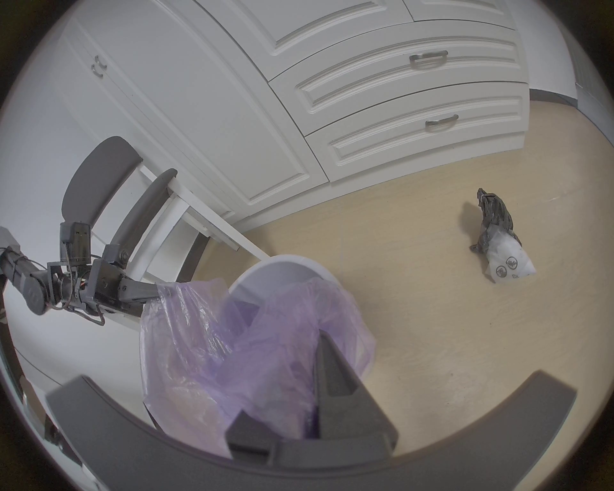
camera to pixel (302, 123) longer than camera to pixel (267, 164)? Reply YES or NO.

NO

